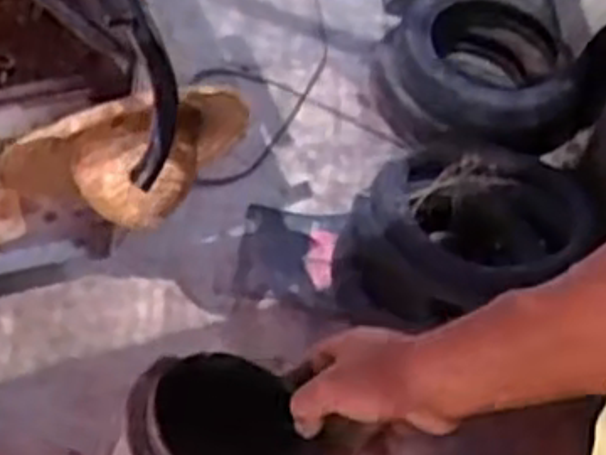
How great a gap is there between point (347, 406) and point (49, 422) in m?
1.19

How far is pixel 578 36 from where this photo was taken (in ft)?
7.38

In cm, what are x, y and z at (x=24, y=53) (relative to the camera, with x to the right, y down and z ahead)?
(-40.6, -25.3, 158.8)

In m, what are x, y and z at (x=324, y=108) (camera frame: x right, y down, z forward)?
(0.041, -0.253, 2.379)

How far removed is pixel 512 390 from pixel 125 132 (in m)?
0.90

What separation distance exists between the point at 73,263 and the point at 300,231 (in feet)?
1.59

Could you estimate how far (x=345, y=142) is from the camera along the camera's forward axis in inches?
90.46

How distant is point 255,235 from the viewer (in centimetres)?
210.2

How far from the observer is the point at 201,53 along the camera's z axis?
96.64 inches

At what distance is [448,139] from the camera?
216.7 centimetres

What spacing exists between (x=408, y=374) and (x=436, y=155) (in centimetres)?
145.2

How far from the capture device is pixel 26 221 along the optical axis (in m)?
1.82

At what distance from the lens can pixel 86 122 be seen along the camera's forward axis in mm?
1438

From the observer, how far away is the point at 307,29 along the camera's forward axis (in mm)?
2550

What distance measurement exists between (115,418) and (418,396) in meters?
1.21

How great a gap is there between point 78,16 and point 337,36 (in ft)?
4.64

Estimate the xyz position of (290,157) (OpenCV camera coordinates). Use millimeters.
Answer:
(-29, -143, 2277)

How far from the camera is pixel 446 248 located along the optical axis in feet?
6.88
